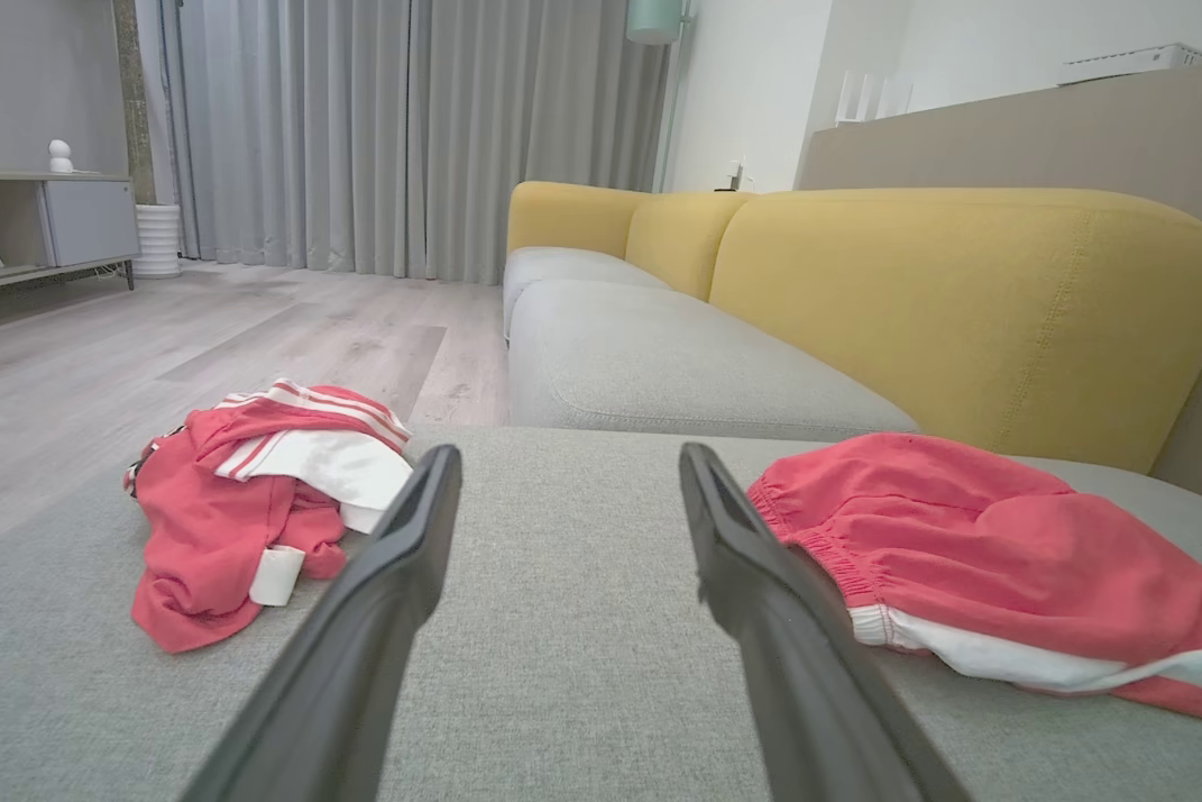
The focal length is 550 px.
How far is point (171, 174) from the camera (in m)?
3.237
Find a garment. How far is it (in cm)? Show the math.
Pixel: (282, 468)
Edge pixels: (146, 561), (396, 417)
Span in the image = sqrt((396 - 146)^2 + (561 - 417)^2) = 289 px
True span: about 15.9 cm
Depth = focal length * true span / span in the image = 550 * 15.9 / 289 = 30.3 cm
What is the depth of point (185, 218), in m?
3.338
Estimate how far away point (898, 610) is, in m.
0.250
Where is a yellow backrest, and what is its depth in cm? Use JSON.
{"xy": [1015, 306], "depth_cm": 70.6}
